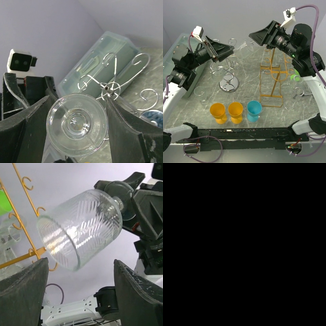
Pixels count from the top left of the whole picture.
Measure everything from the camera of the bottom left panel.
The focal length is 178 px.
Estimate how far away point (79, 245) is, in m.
0.156
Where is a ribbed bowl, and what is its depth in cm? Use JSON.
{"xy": [82, 226], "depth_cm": 15.7}
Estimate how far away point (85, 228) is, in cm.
15.9
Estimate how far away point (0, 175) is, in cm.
76.9
